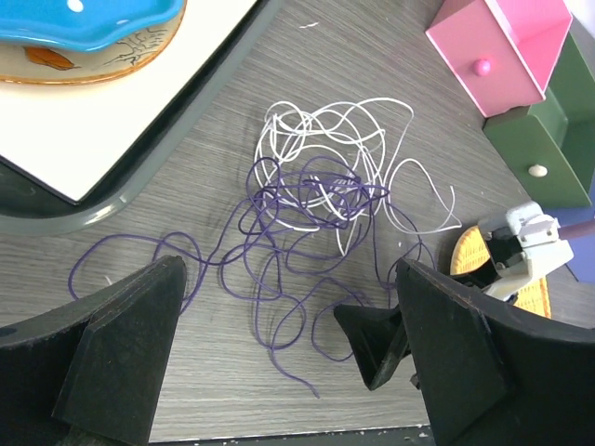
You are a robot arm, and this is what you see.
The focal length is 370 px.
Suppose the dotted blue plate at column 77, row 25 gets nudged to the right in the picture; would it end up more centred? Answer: yes
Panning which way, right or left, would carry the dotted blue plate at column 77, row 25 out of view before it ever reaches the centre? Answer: right
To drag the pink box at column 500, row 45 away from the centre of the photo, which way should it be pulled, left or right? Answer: right
